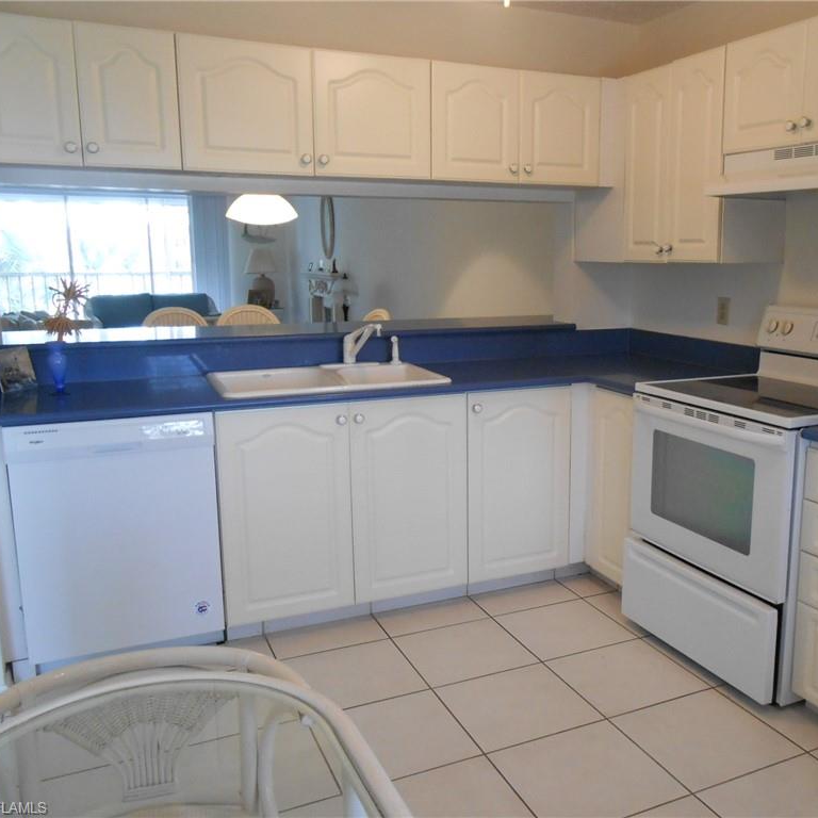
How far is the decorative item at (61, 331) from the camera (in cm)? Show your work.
Edges: (77, 281), (54, 389)
Actual size ≈ 38.9 cm
Apparent size = √((77 − 54)² + (389 − 281)²) = 110 px
Focal length ≈ 820 px
Distance from the camera = focal length × actual size / apparent size = 820 × 38.9 / 110 = 290.0 cm
